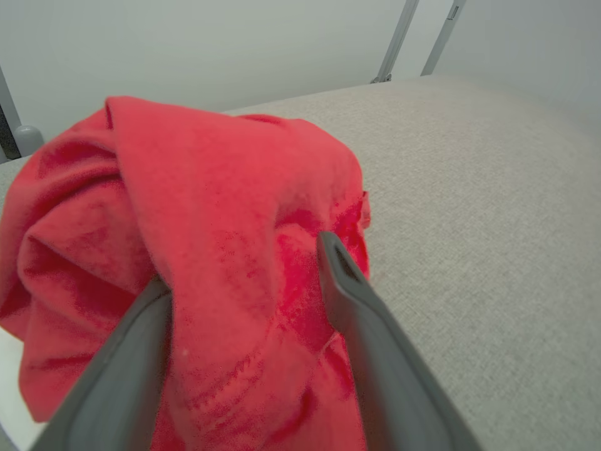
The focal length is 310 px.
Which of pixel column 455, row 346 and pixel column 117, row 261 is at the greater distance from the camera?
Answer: Pixel column 455, row 346.
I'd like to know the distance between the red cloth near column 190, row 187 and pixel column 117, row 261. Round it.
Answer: 0.03 m.
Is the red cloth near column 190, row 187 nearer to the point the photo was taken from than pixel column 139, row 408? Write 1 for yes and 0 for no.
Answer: 0
